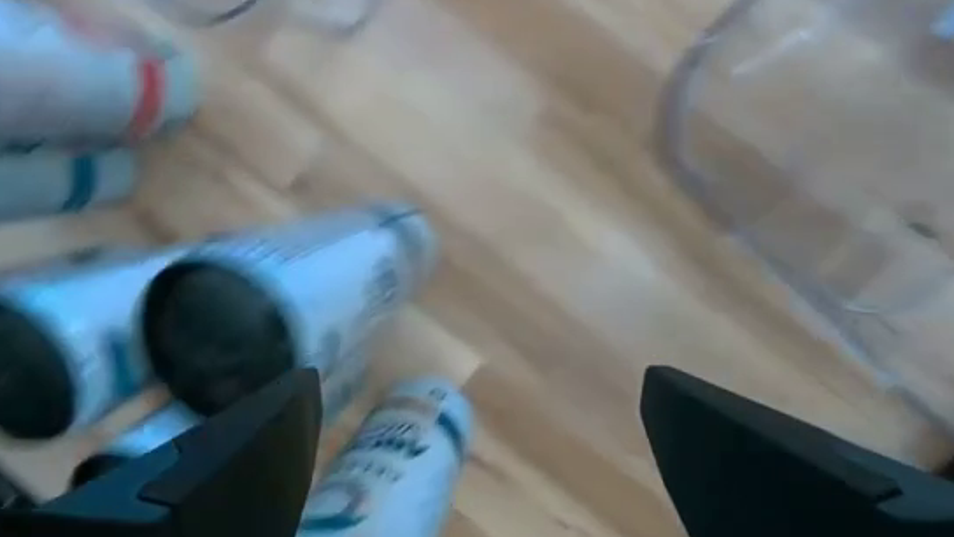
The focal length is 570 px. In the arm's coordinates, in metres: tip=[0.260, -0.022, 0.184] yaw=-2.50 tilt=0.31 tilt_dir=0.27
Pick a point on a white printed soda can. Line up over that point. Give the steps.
White printed soda can: at (379, 501)
Going straight down, the gripper lands at: (562, 238)
Offset right in the image: about -0.054 m
Offset up in the image: about -0.084 m
Image right, in the arm's axes = (cos(yaw), sin(yaw)) = (cos(-2.50), sin(-2.50)) = (-0.801, -0.598)
Image up, in the arm's axes = (-sin(yaw), cos(yaw)) = (0.598, -0.801)
Move = offset right * image right + offset up * image up = -0.054 * (-0.801, -0.598) + (-0.084) * (0.598, -0.801) = (-0.007, 0.100) m
New position = tip + move = (0.260, -0.022) + (-0.007, 0.100) = (0.253, 0.078) m
Length of the move = sqrt((-0.007)^2 + 0.100^2) = 0.100 m
Already lined up (within 0.02 m)? 0.100 >= 0.02, so no
